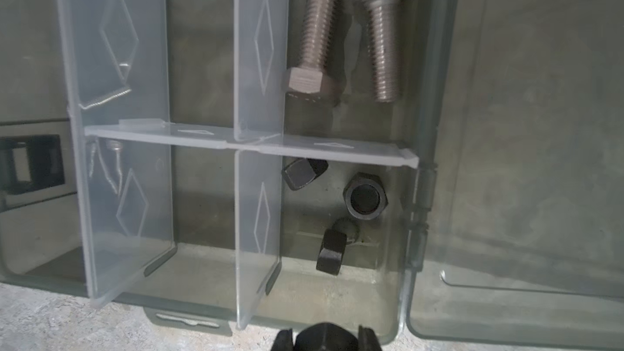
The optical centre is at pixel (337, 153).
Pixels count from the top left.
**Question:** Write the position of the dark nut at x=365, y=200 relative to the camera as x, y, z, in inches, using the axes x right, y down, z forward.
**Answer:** (0.8, 0.4, 5.9)

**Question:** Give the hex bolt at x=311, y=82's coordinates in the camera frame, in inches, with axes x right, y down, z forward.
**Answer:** (-0.3, -1.5, 5.0)

